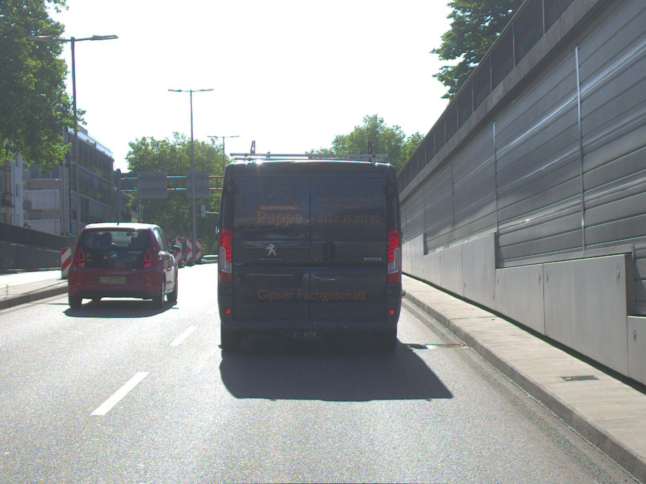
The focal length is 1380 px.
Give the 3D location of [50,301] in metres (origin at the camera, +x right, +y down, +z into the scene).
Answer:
(-4.97, 1.09, 25.26)

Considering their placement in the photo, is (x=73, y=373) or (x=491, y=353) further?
(x=491, y=353)

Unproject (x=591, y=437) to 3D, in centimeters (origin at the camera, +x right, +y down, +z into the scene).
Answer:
(187, 135, 964)

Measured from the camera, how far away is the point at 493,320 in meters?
18.7

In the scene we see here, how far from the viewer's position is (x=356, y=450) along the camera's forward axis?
30.5ft

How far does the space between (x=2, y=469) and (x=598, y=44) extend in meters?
6.94

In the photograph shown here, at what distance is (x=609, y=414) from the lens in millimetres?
9925

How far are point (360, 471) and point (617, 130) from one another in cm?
485

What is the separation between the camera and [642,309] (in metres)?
11.1

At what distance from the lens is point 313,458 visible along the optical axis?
29.1 ft

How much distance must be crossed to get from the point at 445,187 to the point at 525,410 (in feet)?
58.1

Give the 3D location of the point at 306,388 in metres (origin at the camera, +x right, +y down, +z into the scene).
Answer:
(-0.15, 1.33, 12.62)

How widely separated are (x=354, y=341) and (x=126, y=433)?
5.70 metres

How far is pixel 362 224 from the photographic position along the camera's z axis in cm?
1464

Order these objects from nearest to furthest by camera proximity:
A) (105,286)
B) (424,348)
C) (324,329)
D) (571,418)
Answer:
(571,418) < (324,329) < (424,348) < (105,286)

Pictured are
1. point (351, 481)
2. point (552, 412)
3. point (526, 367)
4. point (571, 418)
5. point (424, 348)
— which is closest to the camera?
point (351, 481)

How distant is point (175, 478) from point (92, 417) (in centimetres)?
268

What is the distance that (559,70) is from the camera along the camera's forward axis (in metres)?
14.7

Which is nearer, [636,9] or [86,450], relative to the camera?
[86,450]

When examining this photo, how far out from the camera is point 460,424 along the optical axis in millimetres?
10375

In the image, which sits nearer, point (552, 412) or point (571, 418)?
point (571, 418)

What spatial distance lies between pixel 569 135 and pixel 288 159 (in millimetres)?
3067

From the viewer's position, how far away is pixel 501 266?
19668 mm
